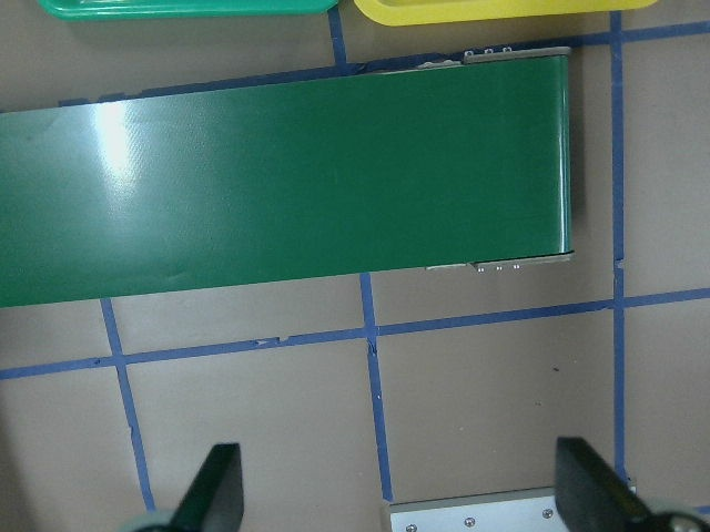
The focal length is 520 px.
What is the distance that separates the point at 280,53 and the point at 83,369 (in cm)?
35.1

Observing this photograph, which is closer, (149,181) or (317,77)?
(149,181)

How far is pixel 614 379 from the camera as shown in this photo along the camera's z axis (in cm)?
50.6

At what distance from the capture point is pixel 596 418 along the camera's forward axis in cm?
51.5

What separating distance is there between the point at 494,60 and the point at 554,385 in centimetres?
31.2

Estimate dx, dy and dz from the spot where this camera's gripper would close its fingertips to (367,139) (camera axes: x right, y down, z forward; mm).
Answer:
(-4, -154, 230)

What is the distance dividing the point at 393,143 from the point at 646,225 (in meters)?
0.259

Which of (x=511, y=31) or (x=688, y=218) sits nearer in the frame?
(x=511, y=31)

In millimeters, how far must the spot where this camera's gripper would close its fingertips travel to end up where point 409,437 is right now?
378

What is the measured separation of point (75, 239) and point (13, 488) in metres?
0.310

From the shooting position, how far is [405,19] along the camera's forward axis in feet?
1.341

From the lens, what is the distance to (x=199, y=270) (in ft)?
1.337

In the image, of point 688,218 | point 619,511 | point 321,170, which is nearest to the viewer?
point 619,511

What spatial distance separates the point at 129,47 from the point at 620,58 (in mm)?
422

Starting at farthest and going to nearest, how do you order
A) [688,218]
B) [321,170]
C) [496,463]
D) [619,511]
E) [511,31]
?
[496,463] > [688,218] > [511,31] > [321,170] > [619,511]

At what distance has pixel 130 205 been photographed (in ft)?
1.312

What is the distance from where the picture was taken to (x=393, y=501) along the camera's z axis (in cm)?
53.3

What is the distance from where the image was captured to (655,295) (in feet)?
1.602

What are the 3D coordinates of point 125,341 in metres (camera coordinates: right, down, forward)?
(-0.222, 0.073, 0.495)

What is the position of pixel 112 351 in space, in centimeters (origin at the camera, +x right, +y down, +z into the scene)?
(-23.6, 8.3, 49.7)

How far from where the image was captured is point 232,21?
435 mm

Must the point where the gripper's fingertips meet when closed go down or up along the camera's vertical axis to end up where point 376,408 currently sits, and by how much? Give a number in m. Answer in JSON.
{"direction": "down", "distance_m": 0.083}

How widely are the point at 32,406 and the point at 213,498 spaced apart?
19.43 inches

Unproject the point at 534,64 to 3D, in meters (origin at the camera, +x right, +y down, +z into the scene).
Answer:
(0.130, -0.148, 0.378)

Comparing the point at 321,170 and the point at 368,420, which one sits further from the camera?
the point at 368,420

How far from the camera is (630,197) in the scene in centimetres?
46.9

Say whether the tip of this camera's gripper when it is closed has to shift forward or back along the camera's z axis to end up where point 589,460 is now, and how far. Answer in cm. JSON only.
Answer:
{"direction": "back", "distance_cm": 3.2}
